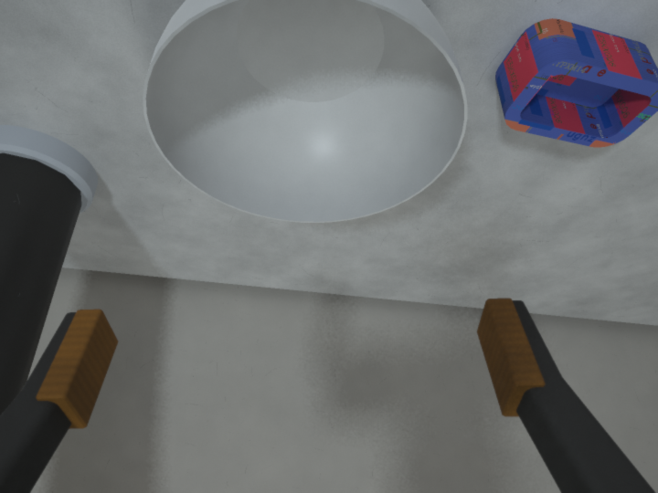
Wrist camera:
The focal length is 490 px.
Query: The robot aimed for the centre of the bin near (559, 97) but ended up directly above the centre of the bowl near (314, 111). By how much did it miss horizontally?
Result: 6.1 inches
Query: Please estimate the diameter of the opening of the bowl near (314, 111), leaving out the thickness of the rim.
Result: 5.9 inches
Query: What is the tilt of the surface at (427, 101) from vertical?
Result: 30°
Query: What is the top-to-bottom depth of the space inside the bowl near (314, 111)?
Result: 2.7 inches
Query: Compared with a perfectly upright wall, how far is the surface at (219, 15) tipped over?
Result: 48°
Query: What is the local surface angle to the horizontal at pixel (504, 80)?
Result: 90°
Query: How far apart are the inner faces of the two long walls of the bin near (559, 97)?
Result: 1.4 inches
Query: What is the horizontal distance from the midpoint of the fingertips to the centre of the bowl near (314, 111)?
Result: 1.8 inches
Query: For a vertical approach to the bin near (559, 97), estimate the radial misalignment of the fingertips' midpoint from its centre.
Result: 6.5 inches
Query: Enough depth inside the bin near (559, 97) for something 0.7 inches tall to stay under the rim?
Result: yes
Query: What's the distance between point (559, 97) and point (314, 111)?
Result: 6.0 inches
